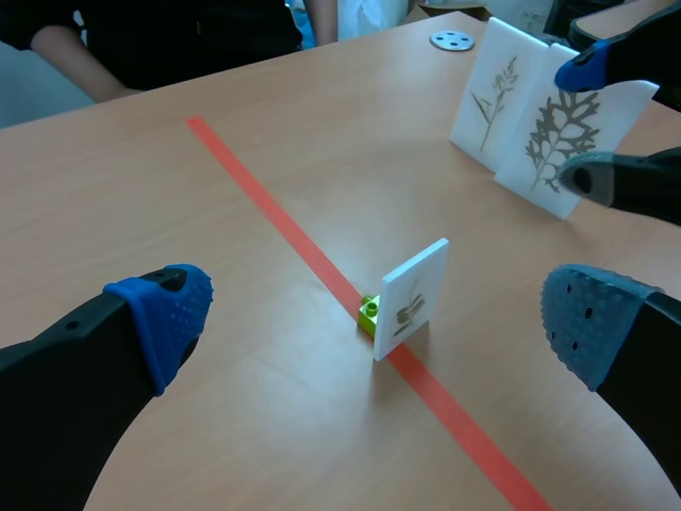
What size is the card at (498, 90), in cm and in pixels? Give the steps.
Real size: about 13.9 cm
Opposite edges: (475, 158), (520, 31)
Size in pixels = sqrt((520 - 475)^2 + (158 - 31)^2) = 135 px
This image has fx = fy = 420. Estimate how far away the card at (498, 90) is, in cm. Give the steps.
Depth = focal length * real size / size in pixels = 420 * 13.9 / 135 = 43.2 cm
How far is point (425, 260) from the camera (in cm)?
27.8
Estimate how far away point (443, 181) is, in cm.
46.9
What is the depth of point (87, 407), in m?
0.075
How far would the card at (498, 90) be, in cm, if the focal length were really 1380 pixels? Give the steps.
Depth = focal length * real size / size in pixels = 1380 * 13.9 / 135 = 142.1 cm
